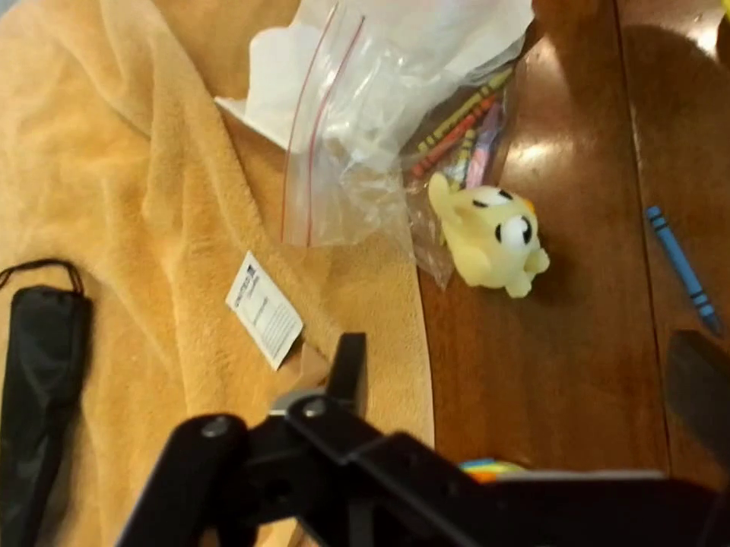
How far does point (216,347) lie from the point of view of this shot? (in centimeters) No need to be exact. 47 cm
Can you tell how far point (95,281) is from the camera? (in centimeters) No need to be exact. 55 cm
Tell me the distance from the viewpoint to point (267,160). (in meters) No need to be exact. 0.47 m
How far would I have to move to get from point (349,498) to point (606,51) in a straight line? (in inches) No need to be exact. 14 in
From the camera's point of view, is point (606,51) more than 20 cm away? Yes
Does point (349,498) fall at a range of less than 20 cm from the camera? Yes
